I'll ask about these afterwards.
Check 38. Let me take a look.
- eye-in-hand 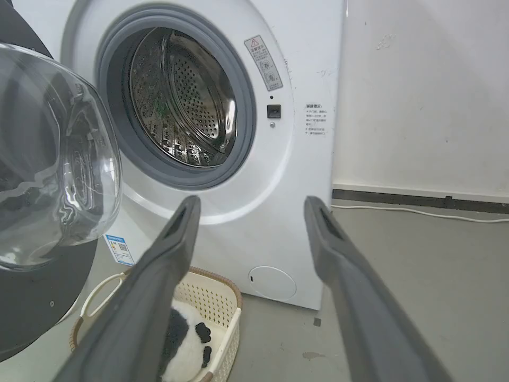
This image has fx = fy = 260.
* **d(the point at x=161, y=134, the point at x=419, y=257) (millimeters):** 812
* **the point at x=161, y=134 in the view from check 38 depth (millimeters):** 687
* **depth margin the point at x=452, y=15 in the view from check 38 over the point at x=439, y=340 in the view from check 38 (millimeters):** 119
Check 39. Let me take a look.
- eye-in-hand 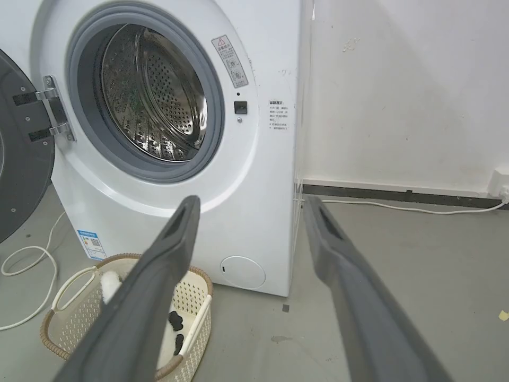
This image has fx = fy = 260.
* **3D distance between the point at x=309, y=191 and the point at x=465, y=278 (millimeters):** 569
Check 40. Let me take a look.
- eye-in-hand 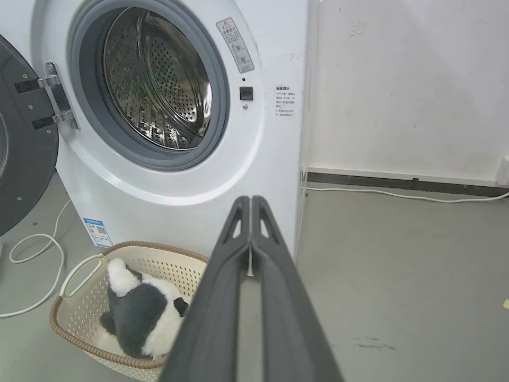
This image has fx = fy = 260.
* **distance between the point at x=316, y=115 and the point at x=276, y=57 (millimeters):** 604
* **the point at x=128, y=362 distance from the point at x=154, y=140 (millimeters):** 477
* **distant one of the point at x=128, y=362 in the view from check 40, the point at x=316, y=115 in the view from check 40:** point at x=316, y=115 in the view from check 40
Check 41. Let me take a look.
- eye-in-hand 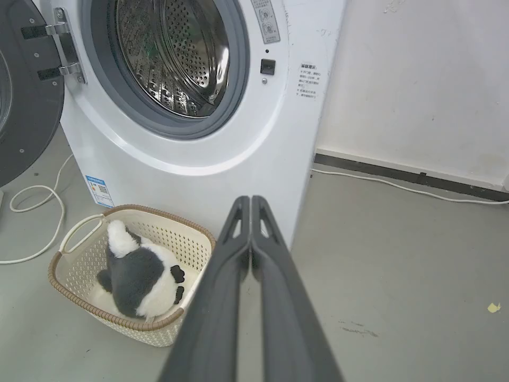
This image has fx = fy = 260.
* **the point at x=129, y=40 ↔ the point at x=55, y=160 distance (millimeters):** 745
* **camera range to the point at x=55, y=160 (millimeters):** 1036
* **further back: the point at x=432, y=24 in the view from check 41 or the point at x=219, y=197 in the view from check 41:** point at x=432, y=24 in the view from check 41
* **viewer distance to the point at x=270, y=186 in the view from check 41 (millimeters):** 527
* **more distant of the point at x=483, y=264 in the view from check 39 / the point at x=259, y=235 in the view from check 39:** point at x=483, y=264 in the view from check 39
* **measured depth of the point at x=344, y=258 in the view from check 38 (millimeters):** 81
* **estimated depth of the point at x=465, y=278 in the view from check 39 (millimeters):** 713
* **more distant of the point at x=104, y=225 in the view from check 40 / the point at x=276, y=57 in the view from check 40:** point at x=104, y=225 in the view from check 40
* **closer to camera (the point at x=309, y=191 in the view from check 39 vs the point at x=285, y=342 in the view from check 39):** point at x=285, y=342 in the view from check 39
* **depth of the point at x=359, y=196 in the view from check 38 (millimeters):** 1027
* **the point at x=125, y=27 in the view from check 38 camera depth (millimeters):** 429
